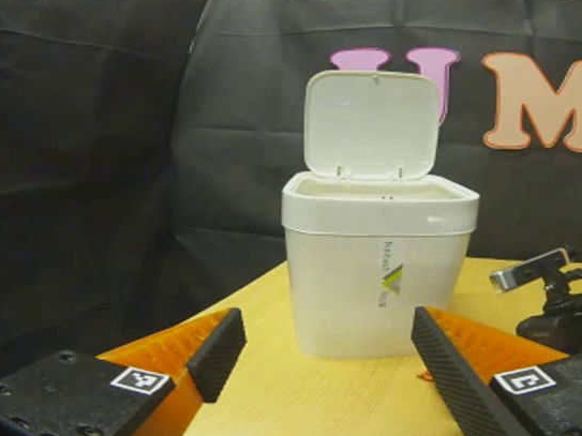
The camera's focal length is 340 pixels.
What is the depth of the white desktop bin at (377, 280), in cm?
35.7
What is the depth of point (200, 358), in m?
0.094
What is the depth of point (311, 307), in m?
0.369
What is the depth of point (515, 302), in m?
0.525
